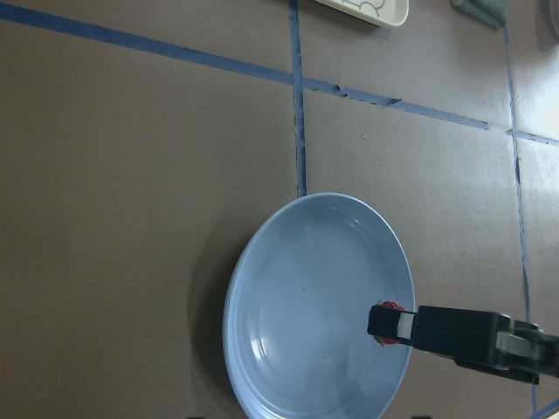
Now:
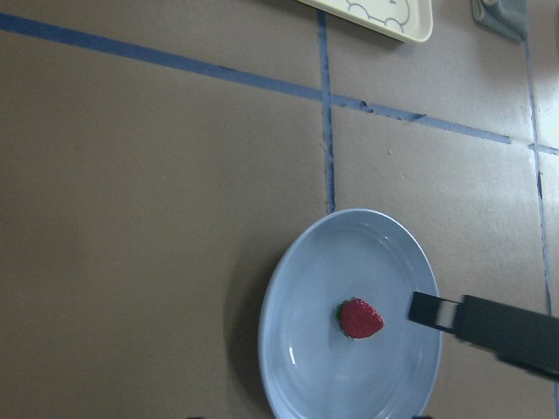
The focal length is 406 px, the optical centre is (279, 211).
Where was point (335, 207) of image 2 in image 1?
[307, 192]
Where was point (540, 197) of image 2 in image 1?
[518, 183]
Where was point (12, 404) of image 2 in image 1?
out of view
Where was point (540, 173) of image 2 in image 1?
[518, 159]
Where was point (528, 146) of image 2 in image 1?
[507, 132]
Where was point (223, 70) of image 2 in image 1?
[188, 52]
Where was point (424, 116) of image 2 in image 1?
[399, 101]
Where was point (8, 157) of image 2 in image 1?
out of view
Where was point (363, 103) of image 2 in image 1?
[337, 87]
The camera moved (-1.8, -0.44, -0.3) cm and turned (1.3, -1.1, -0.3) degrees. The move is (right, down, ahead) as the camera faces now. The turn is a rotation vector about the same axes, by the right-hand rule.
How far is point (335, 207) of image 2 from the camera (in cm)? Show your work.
Match in image 1: (307, 192)
Lens distortion: small
Without the rotation = (307, 192) rotated by (-1.3, 1.1, 0.3) degrees = (315, 201)
Disparity in x = 315 - 335 = -20 px
Pixels from centre = 315 - 279 = 36 px
Depth = (focal length · move right - pixels from centre · move ahead) / disparity = (406 · (-1.8) - 36 · (-0.3)) / (-20) = (-730.8 - (-10.8)) / (-20) = -720 / (-20) = 36.0 cm
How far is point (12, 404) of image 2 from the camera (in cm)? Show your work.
Match in image 1: out of view, so can't triangulate
Depth ≈ 21.6 cm
